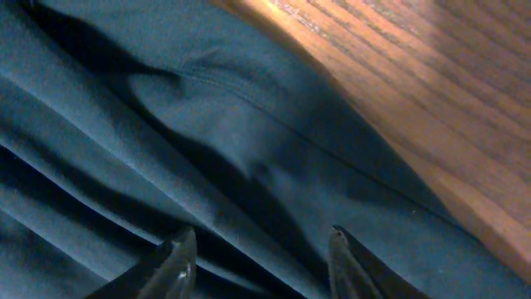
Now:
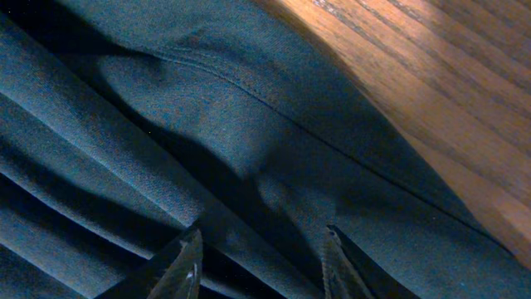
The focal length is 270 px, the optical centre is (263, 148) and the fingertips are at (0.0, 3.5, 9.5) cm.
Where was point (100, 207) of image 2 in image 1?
[125, 203]
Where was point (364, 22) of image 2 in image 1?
[352, 45]
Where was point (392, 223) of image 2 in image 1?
[380, 217]
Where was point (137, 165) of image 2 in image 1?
[160, 168]
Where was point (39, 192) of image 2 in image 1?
[72, 190]
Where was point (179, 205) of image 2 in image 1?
[195, 201]
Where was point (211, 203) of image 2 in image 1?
[219, 199]
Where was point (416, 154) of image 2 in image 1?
[400, 158]
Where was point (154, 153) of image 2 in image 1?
[174, 156]
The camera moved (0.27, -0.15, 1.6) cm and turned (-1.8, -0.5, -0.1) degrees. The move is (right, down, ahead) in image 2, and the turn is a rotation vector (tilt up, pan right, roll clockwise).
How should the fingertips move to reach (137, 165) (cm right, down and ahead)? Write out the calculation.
Match in image 1: (160, 168)
Lens distortion: small
With the camera's turn undone = (160, 168) rotated by (1.8, 0.5, 0.1) degrees = (163, 159)
Shift in x = 163 - 137 = 26 px
Pixels from centre = 163 - 263 = -100 px
Depth = (focal length × move right - pixels from centre × move ahead) / shift = (270 × 0.27 - (-100) × 1.6) / 26 = (72.9 - (-160)) / 26 = 232.9 / 26 = 9.0 cm
Right of the camera = (x - centre x) × depth / focal length = (137 - 263) × 9.0 / 270 = -4.2 cm
Down from the camera = (y - centre y) × depth / focal length = (165 - 148) × 9.0 / 270 = 0.6 cm
Offset = (right, down, depth) - fingertips = (-4.2, 0.6, 9.0) - (0.0, 3.5, 9.5) = (-4.2, -2.9, -0.5) cm
Would closing now pinch that exact spot? no
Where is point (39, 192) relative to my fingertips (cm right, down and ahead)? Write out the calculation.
Match in image 1: (72, 190)
Lens distortion: small
With the camera's turn undone = (72, 190) rotated by (1.8, 0.5, 0.1) degrees = (76, 181)
Shift in x = 76 - 39 = 37 px
Pixels from centre = 76 - 263 = -187 px
Depth = (focal length × move right - pixels from centre × move ahead) / shift = (270 × 0.27 - (-187) × 1.6) / 37 = (72.9 - (-299.2)) / 37 = 372.1 / 37 = 10.1 cm
Right of the camera = (x - centre x) × depth / focal length = (39 - 263) × 10.1 / 270 = -8.4 cm
Down from the camera = (y - centre y) × depth / focal length = (192 - 148) × 10.1 / 270 = 1.6 cm
Offset = (right, down, depth) - fingertips = (-8.4, 1.6, 10.1) - (0.0, 3.5, 9.5) = (-8.4, -1.9, 0.6) cm
Would closing now pinch that exact spot? no
